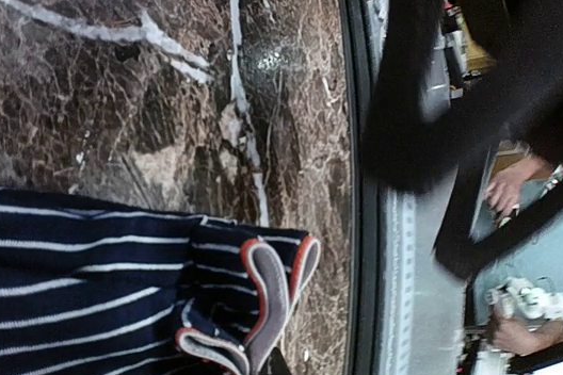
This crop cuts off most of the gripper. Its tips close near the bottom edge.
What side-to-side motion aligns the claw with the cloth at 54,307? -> left: 40 millimetres
